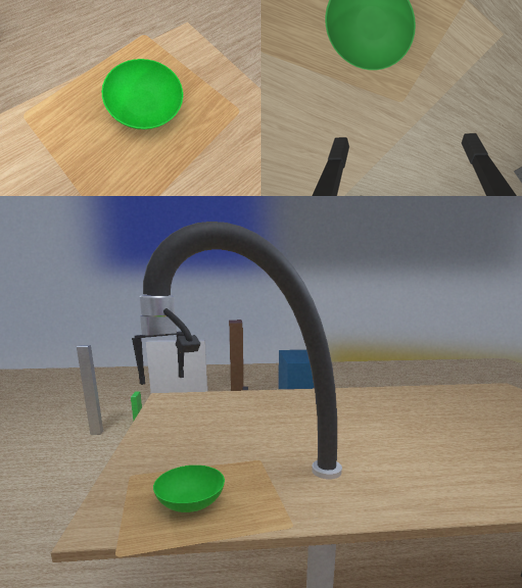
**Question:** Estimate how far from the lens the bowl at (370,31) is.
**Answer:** It's about 40.2 cm away.

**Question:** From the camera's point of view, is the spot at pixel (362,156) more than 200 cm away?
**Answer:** no

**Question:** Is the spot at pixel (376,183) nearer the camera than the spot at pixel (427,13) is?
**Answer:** no

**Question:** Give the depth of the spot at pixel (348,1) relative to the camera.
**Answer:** About 35.4 cm from the camera.

